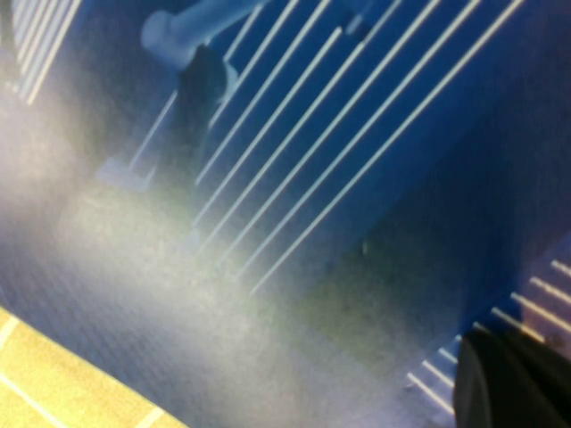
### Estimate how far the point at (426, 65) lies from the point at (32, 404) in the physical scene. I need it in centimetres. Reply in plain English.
The segment joining the point at (32, 404) and the point at (426, 65) has a length of 15.3 centimeters.

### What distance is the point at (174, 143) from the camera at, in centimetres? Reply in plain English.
Seen from the camera, the point at (174, 143) lies at a depth of 10.7 centimeters.

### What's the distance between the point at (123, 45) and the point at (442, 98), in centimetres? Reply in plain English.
The straight-line distance between the point at (123, 45) and the point at (442, 98) is 5.9 centimeters.

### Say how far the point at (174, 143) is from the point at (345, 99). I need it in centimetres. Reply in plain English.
The distance from the point at (174, 143) to the point at (345, 99) is 3.5 centimeters.

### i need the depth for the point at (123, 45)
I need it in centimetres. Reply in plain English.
The point at (123, 45) lies at roughly 10.1 centimeters from the camera.

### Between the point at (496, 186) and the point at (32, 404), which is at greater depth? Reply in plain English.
Of the two, the point at (496, 186) and the point at (32, 404), the farther is the point at (32, 404).

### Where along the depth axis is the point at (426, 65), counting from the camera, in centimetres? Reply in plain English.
From where the picture was taken, the point at (426, 65) is about 9.1 centimeters away.

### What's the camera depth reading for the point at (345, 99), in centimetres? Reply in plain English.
Judging by eye, the point at (345, 99) is 9.7 centimeters from the camera.

